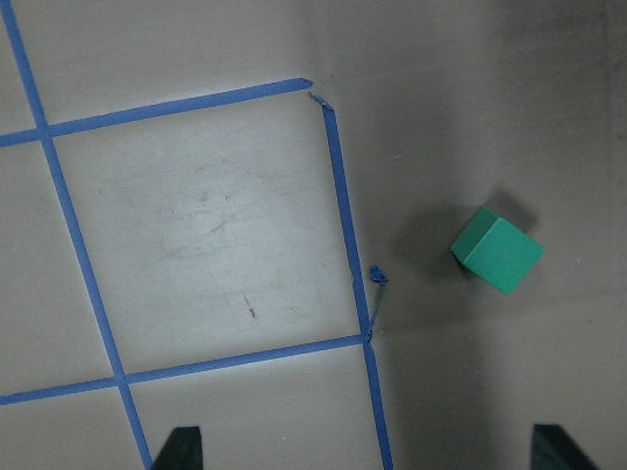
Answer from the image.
From the viewpoint of this photo, the spot at pixel (396, 182) is 18 inches away.
From the spot at pixel (350, 431) to the spot at pixel (28, 62) it is 17 inches.
The distance from the camera to the spot at pixel (8, 283) is 19 inches.
The estimated depth of the spot at pixel (590, 133) from the camera is 18 inches.
The distance from the camera to the spot at pixel (625, 293) comes out to 19 inches.
The spot at pixel (350, 431) has a depth from the camera of 21 inches.
Seen from the camera, the spot at pixel (16, 397) lies at a depth of 21 inches.
